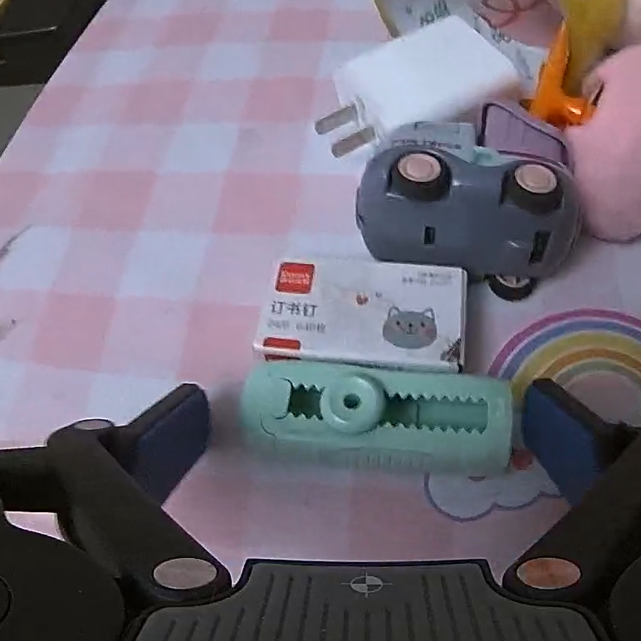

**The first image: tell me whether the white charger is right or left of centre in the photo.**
Right.

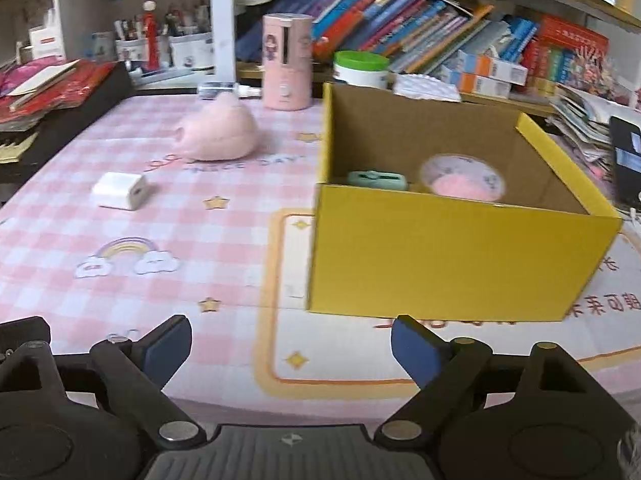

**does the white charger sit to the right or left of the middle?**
Left.

